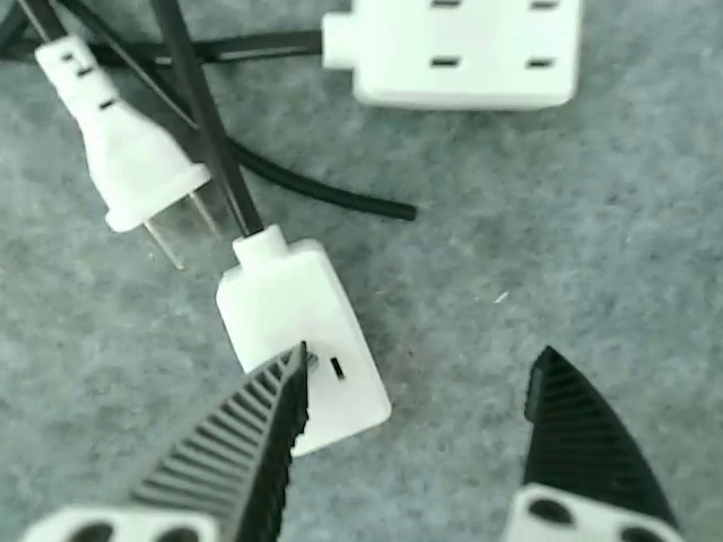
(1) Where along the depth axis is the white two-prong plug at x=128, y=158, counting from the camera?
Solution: I'd say 0.112 m.
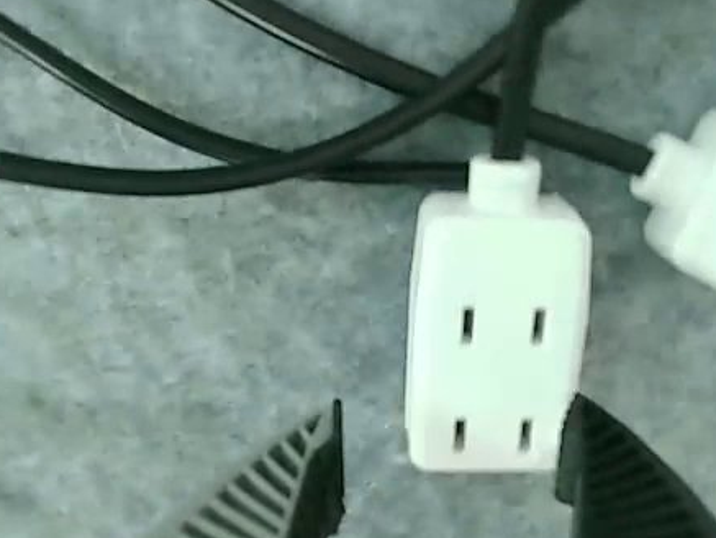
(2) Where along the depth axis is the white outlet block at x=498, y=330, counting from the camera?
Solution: I'd say 0.125 m.
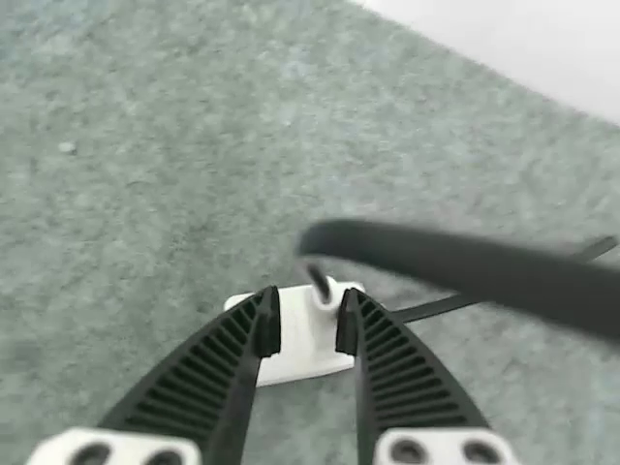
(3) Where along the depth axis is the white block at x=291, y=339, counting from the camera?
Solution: I'd say 0.155 m.
